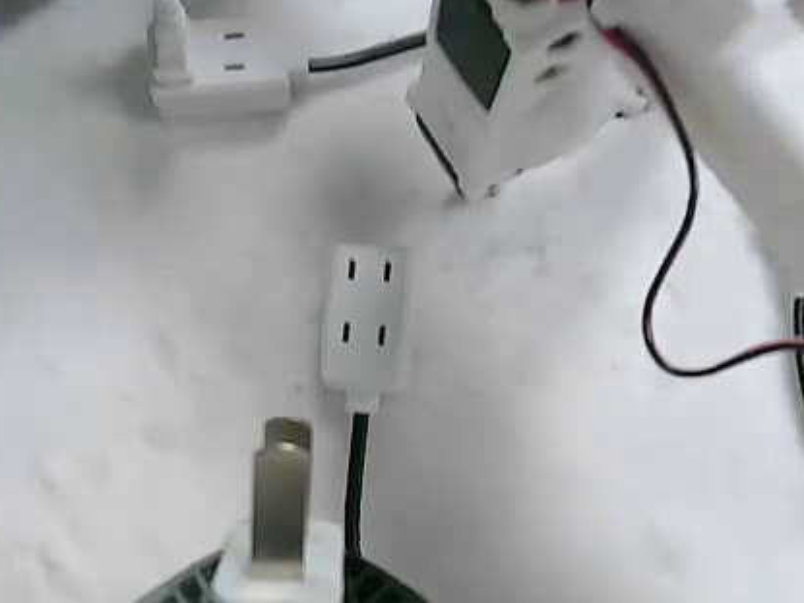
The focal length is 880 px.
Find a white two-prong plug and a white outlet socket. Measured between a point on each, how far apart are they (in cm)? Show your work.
White two-prong plug: pixel (276, 557), depth ≈ 11.3 cm
White outlet socket: pixel (365, 320), depth ≈ 29.8 cm
Gap across the image ≈ 5.5 cm
Depth gap = 29.8 - 11.3 = 18.5 cm
Straight-line distance = √(gap across the image² + depth gap²) = √(5.5² + 18.5²) = 19.3 cm
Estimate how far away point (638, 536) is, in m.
0.29
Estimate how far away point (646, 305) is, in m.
0.29
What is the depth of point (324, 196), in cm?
30.3
